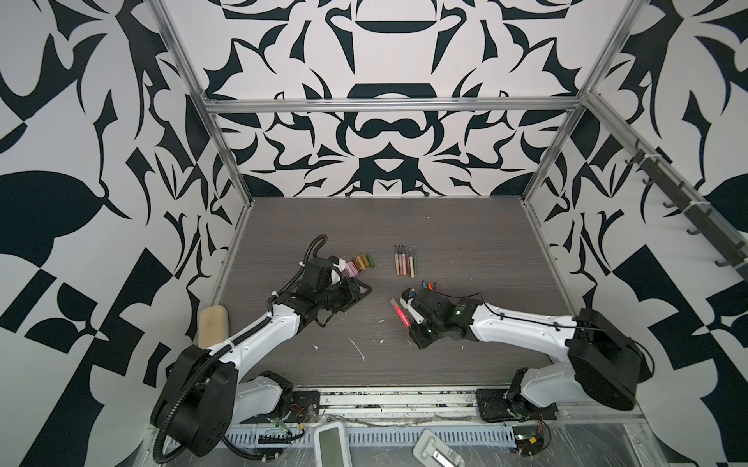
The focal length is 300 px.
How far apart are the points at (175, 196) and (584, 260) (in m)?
1.256
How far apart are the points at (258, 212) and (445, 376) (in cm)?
92.6
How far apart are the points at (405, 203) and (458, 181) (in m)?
0.237
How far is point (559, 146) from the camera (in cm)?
105.5
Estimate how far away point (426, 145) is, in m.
1.088
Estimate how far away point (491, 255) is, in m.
1.052
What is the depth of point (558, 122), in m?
1.016
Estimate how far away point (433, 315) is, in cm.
65.5
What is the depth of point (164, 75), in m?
0.792
